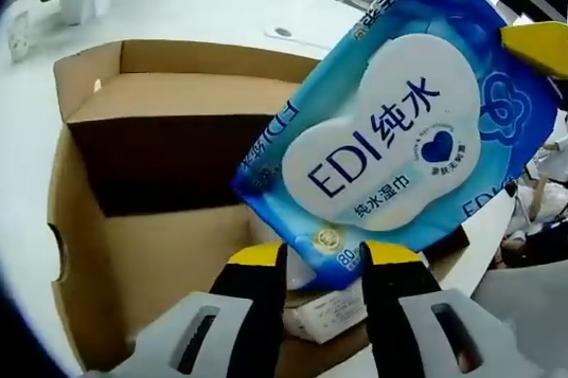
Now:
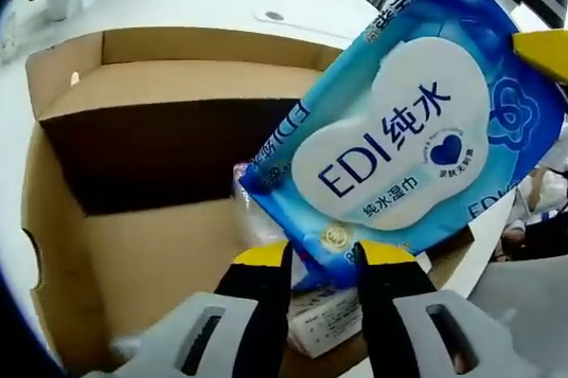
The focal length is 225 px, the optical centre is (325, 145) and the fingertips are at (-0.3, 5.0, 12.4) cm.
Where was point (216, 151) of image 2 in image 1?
[225, 161]
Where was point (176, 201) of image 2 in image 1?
[192, 206]
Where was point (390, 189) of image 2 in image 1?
[381, 188]
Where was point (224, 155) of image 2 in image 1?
[231, 164]
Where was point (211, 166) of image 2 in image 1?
[221, 175]
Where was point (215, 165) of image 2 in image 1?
[224, 174]
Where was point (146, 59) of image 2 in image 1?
[161, 71]
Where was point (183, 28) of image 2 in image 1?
[198, 43]
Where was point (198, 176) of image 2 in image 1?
[212, 183]
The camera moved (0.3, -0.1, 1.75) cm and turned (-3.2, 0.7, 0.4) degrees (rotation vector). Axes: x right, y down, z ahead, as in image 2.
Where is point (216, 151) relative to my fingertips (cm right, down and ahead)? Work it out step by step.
Match in image 1: (225, 161)
Lens distortion: too large to triangulate
Estimated depth ≈ 14.9 cm
Right of the camera ≈ -7.9 cm
Down from the camera ≈ 0.5 cm
From the fingertips = (right, down, depth) - fingertips = (-7.9, 0.5, 14.9) - (-0.3, 5.0, 12.4) = (-7.6, -4.5, 2.5) cm
Between the fingers? no
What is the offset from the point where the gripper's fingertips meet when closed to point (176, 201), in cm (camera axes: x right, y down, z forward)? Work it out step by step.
Match in image 1: (192, 206)
Lens distortion: too large to triangulate
Estimated depth ≈ 14.5 cm
Right of the camera ≈ -11.8 cm
Down from the camera ≈ 4.5 cm
From the fingertips = (right, down, depth) - fingertips = (-11.8, 4.5, 14.5) - (-0.3, 5.0, 12.4) = (-11.5, -0.5, 2.1) cm
Between the fingers? no
